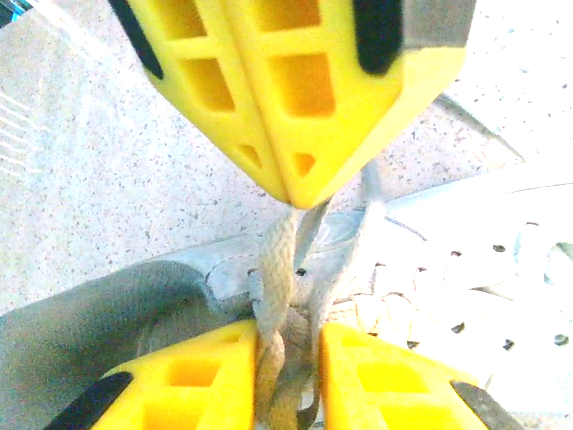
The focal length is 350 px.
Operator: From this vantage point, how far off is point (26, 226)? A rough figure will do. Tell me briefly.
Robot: Roughly 326 mm.
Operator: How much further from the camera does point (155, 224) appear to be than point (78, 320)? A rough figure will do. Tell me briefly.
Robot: Something like 124 mm.
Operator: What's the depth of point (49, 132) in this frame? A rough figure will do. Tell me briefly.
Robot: 361 mm.
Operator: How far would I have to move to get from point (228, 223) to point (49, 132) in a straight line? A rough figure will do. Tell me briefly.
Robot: Straight line: 261 mm.
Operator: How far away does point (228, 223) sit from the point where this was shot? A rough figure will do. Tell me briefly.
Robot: About 235 mm from the camera.
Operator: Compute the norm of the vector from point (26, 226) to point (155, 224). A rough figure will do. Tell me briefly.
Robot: Approximately 161 mm.
